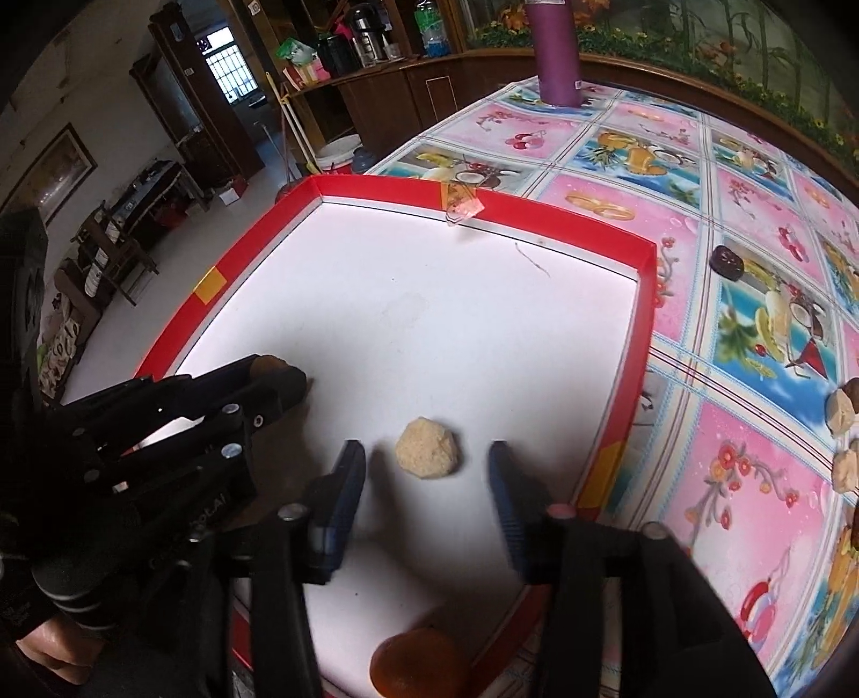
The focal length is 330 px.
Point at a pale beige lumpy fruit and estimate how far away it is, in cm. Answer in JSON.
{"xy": [428, 454], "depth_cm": 11.7}
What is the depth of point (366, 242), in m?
0.21
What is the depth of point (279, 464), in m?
0.14
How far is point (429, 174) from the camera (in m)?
0.26
